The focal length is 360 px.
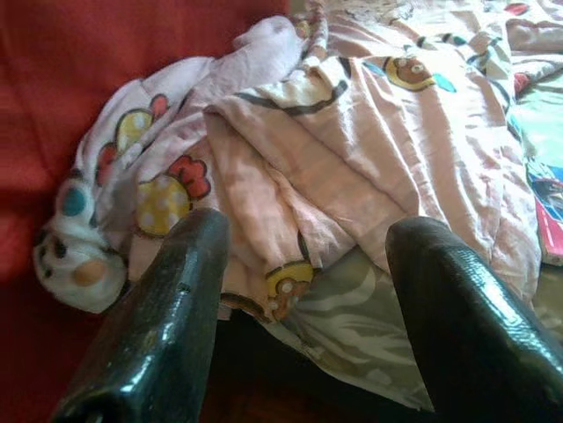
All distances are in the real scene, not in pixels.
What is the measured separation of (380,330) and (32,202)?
1.244ft

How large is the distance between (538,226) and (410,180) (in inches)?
5.71

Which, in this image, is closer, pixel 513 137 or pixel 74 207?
pixel 74 207

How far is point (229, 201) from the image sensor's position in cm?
34.6

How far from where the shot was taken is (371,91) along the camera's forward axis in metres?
0.39

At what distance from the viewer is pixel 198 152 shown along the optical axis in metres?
0.37

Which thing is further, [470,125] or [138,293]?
[470,125]

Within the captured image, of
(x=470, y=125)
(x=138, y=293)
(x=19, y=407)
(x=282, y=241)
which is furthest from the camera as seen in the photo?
(x=470, y=125)

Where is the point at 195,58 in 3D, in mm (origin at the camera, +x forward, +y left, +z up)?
(514, 121, 221)

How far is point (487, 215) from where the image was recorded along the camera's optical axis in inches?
13.62

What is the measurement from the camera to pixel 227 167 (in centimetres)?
35.6

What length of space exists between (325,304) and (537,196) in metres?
0.27

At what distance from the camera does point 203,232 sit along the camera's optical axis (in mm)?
85

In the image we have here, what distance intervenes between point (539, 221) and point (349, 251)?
0.664 ft

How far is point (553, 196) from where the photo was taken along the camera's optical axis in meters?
0.39

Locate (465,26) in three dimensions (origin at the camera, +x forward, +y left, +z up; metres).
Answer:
(0.721, -0.389, 0.379)

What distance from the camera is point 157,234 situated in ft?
1.15

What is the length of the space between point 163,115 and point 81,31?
120 mm

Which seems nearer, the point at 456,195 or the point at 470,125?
the point at 456,195

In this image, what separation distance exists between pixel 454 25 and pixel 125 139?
708mm

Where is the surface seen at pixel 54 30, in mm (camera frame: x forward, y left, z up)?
(285, 181, 145)

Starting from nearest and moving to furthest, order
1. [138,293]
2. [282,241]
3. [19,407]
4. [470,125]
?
[138,293], [282,241], [19,407], [470,125]

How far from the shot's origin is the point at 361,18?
0.74m
